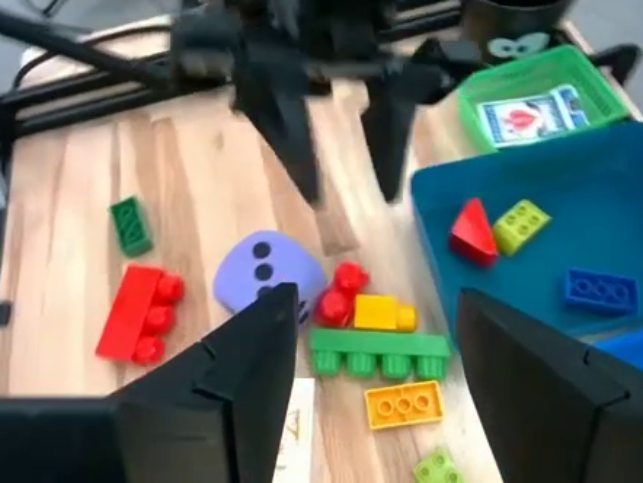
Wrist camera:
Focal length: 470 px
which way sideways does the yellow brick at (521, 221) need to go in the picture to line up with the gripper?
left

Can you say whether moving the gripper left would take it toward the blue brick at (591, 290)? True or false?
false

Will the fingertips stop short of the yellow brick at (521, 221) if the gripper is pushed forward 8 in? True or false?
true

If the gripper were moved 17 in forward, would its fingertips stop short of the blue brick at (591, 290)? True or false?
false

